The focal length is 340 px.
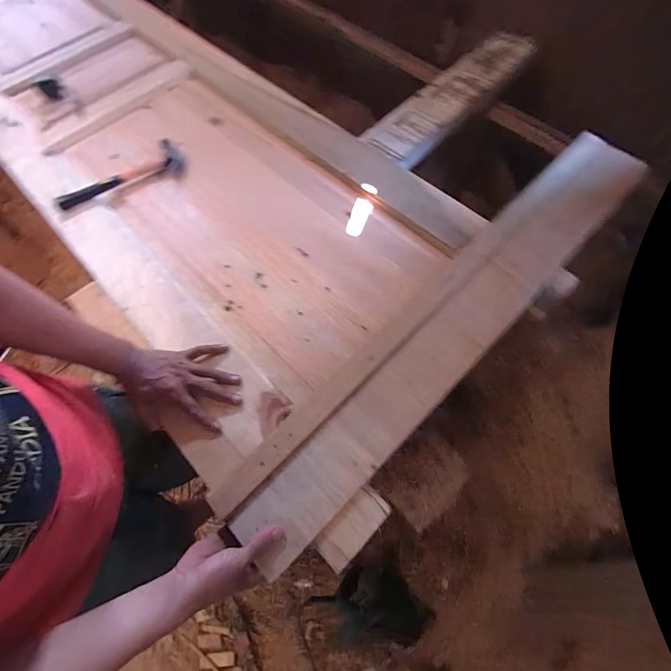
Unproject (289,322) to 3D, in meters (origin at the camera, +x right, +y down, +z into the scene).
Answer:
(-0.079, -0.022, 0.587)

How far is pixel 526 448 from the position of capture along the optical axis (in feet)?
2.59

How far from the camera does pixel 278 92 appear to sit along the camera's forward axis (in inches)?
34.01

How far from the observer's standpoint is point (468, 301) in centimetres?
57.6

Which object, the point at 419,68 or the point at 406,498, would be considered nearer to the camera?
the point at 406,498

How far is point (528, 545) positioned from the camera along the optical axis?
83.0cm

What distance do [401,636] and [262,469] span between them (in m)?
0.85

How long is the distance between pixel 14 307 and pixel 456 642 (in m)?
1.28

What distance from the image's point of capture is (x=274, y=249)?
649 mm

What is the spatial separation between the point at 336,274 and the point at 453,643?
1.09m

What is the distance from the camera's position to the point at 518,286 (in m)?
0.59

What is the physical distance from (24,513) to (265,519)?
0.27 m

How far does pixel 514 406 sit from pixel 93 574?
858 mm

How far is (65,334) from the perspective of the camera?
0.42 m

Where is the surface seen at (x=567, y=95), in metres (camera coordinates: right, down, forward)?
(0.632, -0.654, 0.924)

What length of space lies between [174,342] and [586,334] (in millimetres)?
912

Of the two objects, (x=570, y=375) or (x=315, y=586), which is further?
(x=315, y=586)

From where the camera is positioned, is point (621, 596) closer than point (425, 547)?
Yes

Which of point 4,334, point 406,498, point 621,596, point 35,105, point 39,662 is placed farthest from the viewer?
point 35,105

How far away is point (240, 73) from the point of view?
3.073 feet

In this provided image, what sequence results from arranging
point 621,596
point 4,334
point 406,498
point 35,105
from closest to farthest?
point 4,334 < point 406,498 < point 621,596 < point 35,105

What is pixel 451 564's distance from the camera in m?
0.94

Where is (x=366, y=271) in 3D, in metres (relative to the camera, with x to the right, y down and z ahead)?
(0.057, -0.117, 0.621)
